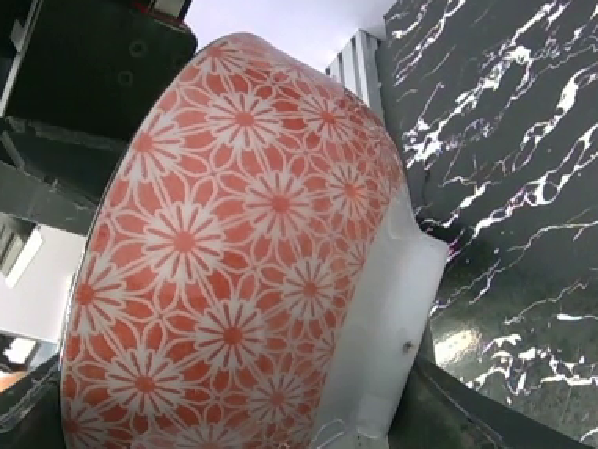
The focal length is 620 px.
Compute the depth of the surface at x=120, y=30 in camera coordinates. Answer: roughly 17.3 centimeters
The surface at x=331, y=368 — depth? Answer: roughly 11.5 centimeters
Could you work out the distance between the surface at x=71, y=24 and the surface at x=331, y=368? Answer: roughly 11.7 centimeters
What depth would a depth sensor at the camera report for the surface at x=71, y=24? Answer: roughly 16.6 centimeters
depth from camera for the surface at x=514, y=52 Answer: roughly 56.8 centimeters
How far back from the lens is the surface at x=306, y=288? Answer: roughly 11.0 centimeters
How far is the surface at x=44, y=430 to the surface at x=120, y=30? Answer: roughly 11.8 centimeters
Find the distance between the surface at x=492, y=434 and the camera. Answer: roughly 8.7 centimeters
